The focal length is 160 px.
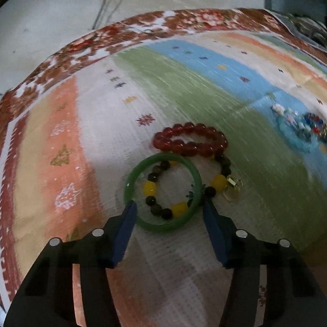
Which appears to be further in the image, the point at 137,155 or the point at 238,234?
the point at 137,155

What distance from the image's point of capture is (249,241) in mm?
64

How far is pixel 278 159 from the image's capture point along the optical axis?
0.450 ft

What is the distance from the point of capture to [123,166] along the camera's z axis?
6.47 inches

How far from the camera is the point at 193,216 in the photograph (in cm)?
12.4

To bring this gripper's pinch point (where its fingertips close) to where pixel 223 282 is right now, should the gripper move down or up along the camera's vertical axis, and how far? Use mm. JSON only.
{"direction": "down", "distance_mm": 58}

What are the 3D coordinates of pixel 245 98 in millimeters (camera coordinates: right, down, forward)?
(122, -98, 192)

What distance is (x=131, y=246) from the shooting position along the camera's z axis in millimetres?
117

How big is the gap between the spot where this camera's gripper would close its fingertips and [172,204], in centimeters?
0.5

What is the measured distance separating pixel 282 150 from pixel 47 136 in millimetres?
371

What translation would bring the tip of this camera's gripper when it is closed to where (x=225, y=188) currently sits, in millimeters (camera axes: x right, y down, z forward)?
(52, -14, 2)

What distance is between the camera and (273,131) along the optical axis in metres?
0.157

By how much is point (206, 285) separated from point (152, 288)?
4.3 cm

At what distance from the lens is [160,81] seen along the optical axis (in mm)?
243

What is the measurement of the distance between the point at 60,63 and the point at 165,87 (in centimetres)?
61.2

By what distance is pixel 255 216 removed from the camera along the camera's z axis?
11.4cm

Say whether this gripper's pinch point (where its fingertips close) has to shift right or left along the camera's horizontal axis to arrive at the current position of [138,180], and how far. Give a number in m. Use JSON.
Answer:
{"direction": "left", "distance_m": 0.030}

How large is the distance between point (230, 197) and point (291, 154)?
0.336 feet

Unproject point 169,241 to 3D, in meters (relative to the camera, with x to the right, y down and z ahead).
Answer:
(0.004, 0.065, 0.116)

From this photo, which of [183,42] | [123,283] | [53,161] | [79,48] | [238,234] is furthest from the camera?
[79,48]

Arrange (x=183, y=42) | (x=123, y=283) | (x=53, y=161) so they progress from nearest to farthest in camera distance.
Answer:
(x=123, y=283), (x=53, y=161), (x=183, y=42)

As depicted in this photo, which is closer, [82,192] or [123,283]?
[123,283]

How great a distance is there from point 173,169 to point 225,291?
0.125 m

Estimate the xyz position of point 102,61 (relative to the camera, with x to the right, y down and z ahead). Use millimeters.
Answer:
(-189, -309, 369)

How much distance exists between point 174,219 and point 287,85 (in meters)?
0.329

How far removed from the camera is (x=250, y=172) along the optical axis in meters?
0.136
